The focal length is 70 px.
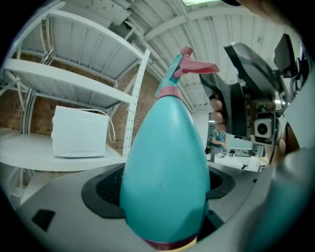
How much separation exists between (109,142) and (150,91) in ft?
4.371

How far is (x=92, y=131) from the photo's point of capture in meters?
0.323

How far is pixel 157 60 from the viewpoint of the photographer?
1130 mm

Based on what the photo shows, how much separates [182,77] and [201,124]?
2644mm

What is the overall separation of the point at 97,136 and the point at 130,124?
0.220 meters

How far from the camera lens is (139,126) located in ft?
4.661

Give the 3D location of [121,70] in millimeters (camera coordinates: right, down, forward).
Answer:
(-459, -664, 706)

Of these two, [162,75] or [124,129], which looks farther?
[162,75]

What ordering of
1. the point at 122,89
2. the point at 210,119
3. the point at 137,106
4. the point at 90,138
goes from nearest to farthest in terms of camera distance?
the point at 90,138 → the point at 122,89 → the point at 137,106 → the point at 210,119

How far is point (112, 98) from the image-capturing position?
509 mm

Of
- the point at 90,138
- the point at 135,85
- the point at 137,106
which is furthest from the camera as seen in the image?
the point at 137,106

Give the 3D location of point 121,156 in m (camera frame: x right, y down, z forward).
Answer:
(-0.273, 0.211, 0.472)

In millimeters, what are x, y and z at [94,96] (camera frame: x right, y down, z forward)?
(-516, -240, 455)

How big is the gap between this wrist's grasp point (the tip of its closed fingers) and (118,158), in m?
0.460

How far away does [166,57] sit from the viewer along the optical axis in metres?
1.366

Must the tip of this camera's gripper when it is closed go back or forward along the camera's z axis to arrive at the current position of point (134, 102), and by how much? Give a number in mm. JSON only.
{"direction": "forward", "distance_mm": 394}

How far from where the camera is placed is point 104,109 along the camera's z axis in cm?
80.4

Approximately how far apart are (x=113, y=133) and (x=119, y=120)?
21.3 cm

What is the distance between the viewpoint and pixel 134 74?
1216 millimetres

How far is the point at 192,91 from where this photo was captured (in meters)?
2.252

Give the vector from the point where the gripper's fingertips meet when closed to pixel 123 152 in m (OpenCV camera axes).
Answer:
(-0.255, 0.123, 0.355)

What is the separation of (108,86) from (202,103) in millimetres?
4099

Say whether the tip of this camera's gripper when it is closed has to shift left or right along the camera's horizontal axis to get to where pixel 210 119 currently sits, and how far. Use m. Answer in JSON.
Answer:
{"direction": "right", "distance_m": 2.689}

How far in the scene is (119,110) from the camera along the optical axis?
1.071 m

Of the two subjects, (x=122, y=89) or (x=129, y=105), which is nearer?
(x=129, y=105)

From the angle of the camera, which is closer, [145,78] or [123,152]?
[123,152]

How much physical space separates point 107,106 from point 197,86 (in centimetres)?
254.1
